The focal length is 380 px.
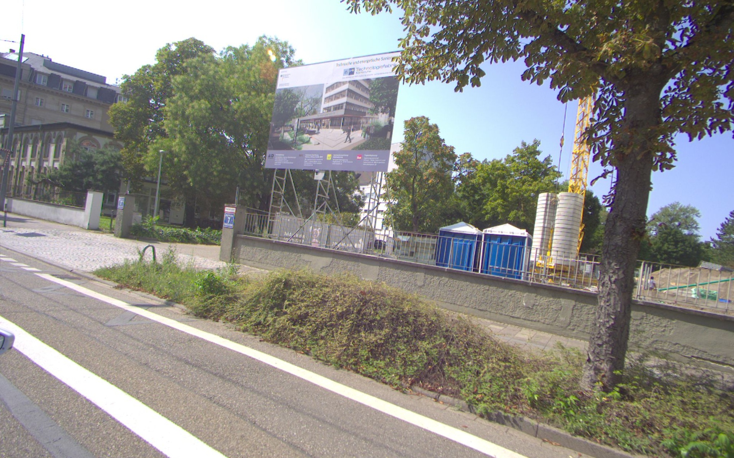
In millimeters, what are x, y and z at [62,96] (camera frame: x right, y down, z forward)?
(-44499, -20021, 54926)

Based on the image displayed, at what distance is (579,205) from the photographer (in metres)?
27.1

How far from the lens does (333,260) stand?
11.0m

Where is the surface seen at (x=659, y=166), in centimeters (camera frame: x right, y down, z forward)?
(342, -82, 444)

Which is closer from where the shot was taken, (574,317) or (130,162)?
(574,317)

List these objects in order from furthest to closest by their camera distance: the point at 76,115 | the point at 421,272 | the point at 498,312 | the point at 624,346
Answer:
the point at 76,115 > the point at 421,272 > the point at 498,312 > the point at 624,346

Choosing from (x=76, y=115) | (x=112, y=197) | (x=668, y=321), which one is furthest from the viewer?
(x=76, y=115)

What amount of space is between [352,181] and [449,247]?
24895 mm

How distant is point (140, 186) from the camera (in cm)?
3272

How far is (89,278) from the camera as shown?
27.3 feet

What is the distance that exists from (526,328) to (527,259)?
2.01 metres

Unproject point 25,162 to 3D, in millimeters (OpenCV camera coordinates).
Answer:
(-35907, -7755, 39458)

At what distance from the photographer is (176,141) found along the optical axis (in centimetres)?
2321

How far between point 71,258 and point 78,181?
24.8m

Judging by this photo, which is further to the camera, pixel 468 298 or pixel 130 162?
pixel 130 162

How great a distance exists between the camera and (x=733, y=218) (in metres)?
69.5

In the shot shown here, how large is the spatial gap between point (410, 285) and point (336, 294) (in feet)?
14.3

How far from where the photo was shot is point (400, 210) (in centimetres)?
3953

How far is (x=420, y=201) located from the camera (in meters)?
37.6

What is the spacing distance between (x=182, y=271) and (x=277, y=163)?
525 centimetres

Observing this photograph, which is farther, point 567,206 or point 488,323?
point 567,206

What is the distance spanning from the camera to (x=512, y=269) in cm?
877

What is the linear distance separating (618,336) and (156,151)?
27.9 metres
